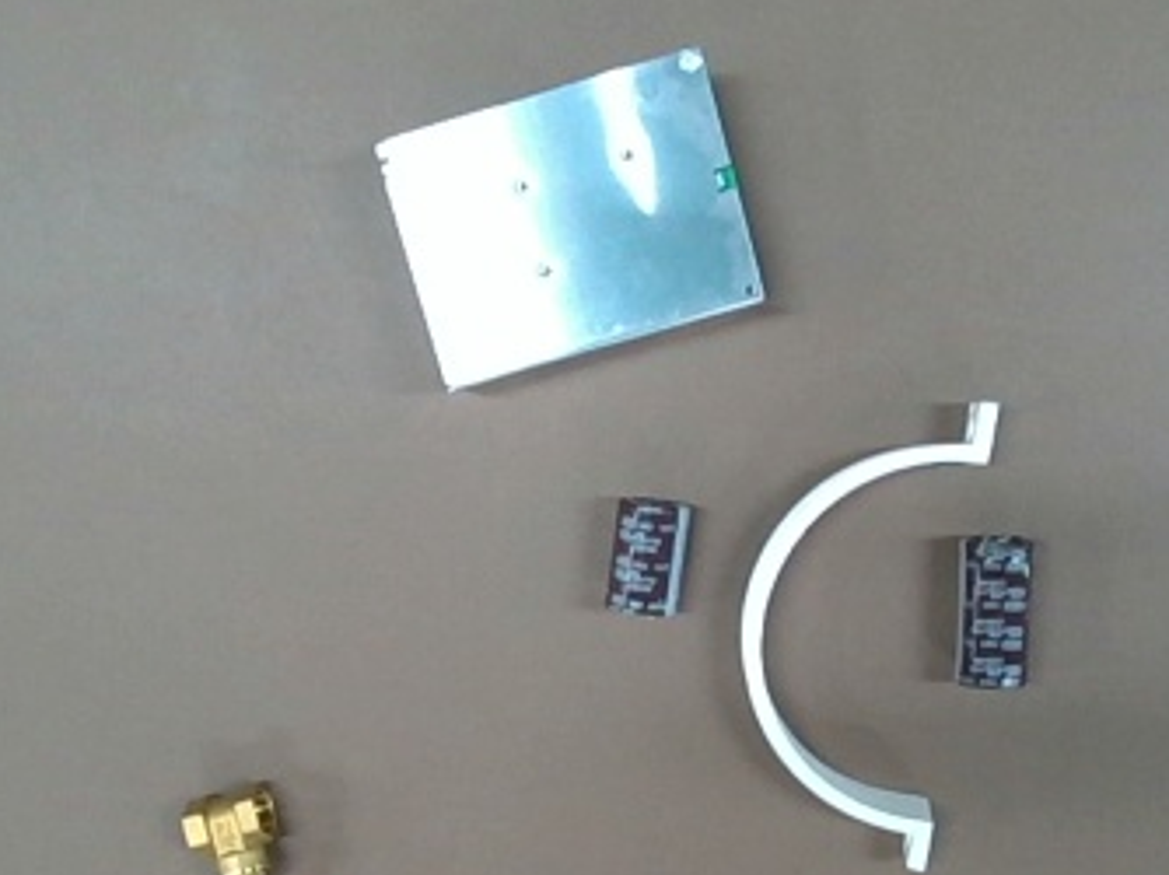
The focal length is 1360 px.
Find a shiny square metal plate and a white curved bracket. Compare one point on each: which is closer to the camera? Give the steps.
Shiny square metal plate: pixel (568, 218), depth ≈ 52.3 cm
White curved bracket: pixel (901, 813), depth ≈ 57.7 cm
Depths: 52.3 < 57.7
Closer to the camera: shiny square metal plate
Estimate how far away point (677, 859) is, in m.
0.609
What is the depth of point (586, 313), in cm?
53.0
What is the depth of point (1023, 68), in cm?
54.5
